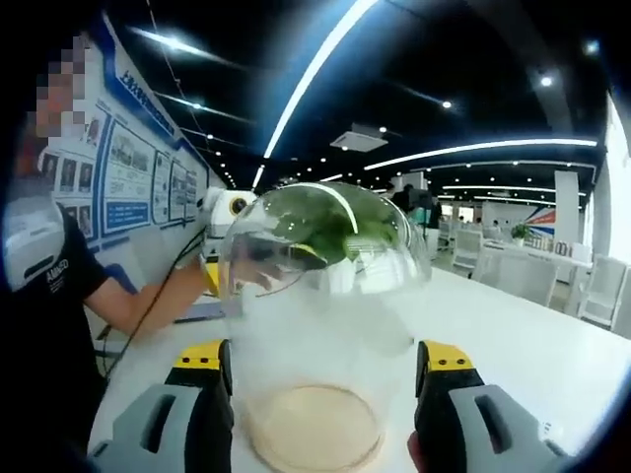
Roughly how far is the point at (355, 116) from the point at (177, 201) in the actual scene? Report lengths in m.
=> 3.57
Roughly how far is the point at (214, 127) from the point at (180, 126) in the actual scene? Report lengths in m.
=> 0.79
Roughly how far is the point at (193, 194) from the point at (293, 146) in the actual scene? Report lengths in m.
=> 2.64
